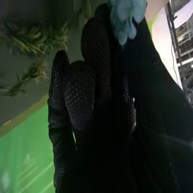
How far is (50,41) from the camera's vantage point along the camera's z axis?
101mm

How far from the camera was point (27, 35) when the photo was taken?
0.087 m

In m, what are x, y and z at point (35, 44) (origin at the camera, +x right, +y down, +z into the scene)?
(-0.058, -0.027, 0.091)

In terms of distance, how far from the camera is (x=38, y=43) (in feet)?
0.304

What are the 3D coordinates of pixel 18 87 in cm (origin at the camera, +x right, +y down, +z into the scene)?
(-8.3, -0.5, 10.2)

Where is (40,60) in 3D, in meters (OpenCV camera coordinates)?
(-0.072, -0.025, 0.123)

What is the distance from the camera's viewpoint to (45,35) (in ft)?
0.317

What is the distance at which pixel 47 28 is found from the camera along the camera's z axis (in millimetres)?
98

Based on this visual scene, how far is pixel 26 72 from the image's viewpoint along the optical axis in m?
0.123

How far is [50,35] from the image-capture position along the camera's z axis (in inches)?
3.91

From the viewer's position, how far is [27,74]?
110 millimetres

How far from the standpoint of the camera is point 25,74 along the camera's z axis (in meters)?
0.112
